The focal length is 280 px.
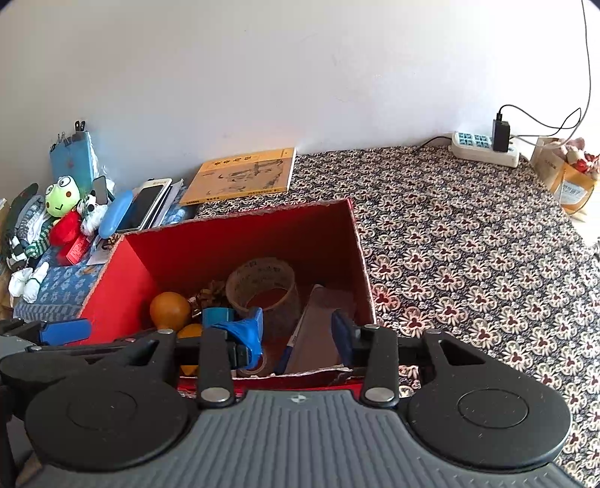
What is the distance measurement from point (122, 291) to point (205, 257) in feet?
0.40

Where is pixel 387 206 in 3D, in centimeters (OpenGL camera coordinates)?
(15.2, 6.8, -46.6)

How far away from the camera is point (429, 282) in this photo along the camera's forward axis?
33.7 centimetres

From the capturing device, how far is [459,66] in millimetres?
463

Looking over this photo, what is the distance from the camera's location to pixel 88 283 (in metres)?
0.48

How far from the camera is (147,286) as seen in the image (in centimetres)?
35.0

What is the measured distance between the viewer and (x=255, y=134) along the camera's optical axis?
0.64 m

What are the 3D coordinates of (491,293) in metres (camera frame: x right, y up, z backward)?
(0.250, -0.063, -0.300)

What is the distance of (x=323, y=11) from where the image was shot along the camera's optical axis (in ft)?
1.40

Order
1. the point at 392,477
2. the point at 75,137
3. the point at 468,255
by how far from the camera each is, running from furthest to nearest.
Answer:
the point at 75,137 → the point at 468,255 → the point at 392,477

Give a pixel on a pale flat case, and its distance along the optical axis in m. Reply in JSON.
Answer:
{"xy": [322, 330], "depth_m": 0.300}

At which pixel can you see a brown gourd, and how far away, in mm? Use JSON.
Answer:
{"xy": [170, 310], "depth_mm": 314}

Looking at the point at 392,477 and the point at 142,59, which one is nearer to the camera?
the point at 392,477

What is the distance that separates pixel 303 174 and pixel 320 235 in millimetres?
311

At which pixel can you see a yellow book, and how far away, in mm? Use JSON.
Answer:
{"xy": [240, 176], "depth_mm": 611}

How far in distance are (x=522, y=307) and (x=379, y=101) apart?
51.1cm

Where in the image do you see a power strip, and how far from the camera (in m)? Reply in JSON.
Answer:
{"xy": [483, 148], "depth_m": 0.496}

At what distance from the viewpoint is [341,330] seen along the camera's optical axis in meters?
0.11

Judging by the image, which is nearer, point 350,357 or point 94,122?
point 350,357

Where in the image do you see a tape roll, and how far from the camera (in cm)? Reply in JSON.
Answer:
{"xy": [264, 285], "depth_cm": 36.3}

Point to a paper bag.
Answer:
(572, 184)

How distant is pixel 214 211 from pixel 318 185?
0.22 meters

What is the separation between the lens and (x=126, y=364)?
0.209 ft
